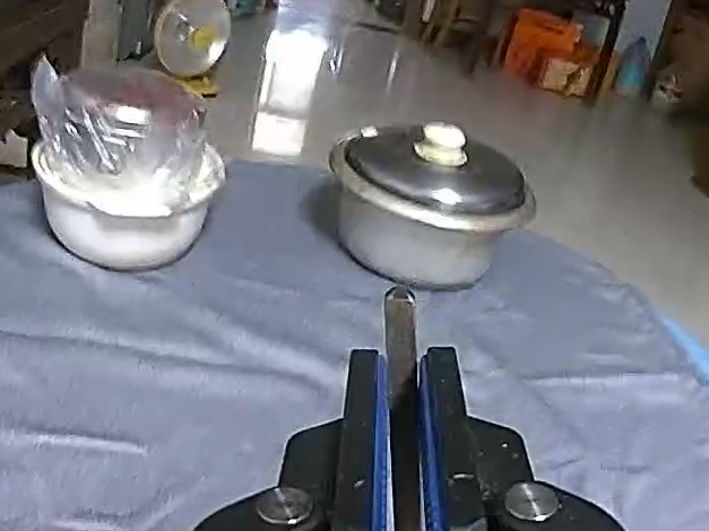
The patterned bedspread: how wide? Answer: Not in this picture.
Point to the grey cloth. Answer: (76, 410)
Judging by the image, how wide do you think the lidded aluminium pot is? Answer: Roughly 20.4cm.
